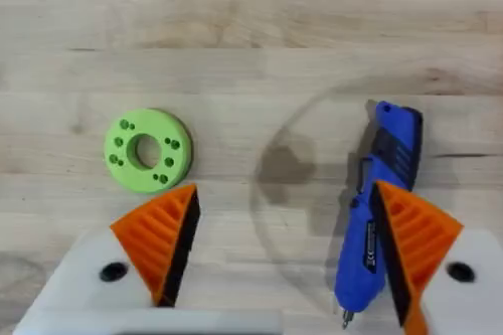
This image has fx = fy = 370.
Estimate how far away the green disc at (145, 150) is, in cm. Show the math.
True span ≈ 9.1 cm
Edges: (105, 150), (191, 150)
Apparent span = 191 − 105 = 86 px
Distance = focal length × true span / apparent span = 370 × 9.1 / 86 = 39.2 cm
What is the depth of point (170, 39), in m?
0.380
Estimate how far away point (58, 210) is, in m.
0.418
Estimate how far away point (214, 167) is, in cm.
39.2
